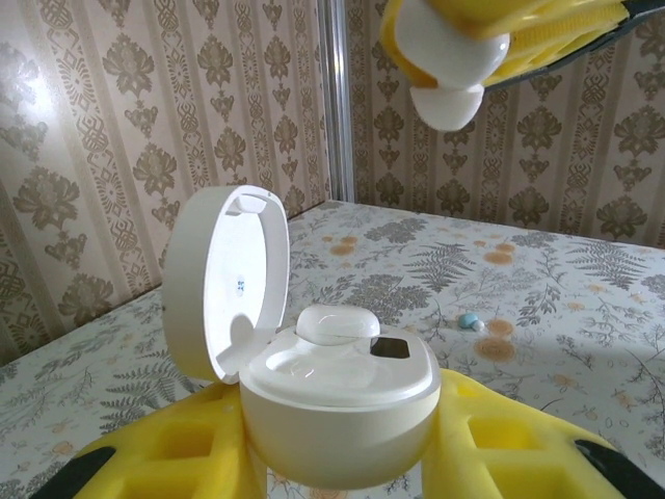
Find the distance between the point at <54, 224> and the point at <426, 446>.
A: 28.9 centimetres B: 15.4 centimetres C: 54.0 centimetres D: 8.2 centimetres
C
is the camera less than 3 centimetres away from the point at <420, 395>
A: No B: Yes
A
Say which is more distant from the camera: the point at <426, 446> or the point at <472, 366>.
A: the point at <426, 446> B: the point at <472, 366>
B
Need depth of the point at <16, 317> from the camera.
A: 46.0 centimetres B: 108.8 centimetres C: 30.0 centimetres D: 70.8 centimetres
A
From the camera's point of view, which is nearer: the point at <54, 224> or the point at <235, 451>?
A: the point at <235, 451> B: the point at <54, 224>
A
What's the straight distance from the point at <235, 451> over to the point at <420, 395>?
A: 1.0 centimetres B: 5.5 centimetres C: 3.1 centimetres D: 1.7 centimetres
C
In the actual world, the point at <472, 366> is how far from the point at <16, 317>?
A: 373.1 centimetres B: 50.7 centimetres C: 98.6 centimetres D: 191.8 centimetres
B
